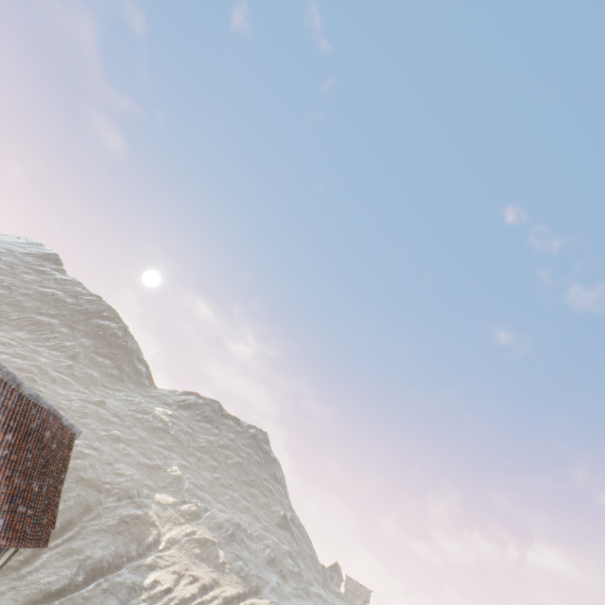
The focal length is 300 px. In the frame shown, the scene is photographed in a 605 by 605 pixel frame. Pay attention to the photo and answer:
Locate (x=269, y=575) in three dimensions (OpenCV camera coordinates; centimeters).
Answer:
(-525, 4387, 4866)

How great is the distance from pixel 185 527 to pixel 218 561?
7.13 m

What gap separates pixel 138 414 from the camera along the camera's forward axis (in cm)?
7462

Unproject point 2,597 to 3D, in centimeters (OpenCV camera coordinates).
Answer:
(-2229, 2194, 2247)

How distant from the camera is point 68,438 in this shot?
12.2 meters

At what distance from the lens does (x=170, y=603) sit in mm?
30219

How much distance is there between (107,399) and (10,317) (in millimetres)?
34159

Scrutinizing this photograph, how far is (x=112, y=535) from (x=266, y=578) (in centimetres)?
2597

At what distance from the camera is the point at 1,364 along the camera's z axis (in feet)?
27.0

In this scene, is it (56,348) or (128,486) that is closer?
(128,486)

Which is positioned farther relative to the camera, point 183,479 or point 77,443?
point 183,479

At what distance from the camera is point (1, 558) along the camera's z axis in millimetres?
9180

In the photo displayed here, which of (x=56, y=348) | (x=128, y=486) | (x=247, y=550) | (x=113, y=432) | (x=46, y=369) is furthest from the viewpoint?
(x=56, y=348)

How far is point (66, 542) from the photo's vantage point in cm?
2986

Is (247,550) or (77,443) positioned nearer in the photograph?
(77,443)

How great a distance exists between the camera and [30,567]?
84.0 feet

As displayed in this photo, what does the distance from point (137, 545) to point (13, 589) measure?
551 inches

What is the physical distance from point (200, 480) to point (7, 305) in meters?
68.8

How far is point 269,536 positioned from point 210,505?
16.4 metres

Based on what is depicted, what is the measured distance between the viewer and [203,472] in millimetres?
71875

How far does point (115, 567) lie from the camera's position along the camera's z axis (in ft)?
102

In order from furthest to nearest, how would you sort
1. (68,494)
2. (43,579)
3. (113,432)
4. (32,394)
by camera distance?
1. (113,432)
2. (68,494)
3. (43,579)
4. (32,394)

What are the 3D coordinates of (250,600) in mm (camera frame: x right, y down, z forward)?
(-6396, 36356, 36875)
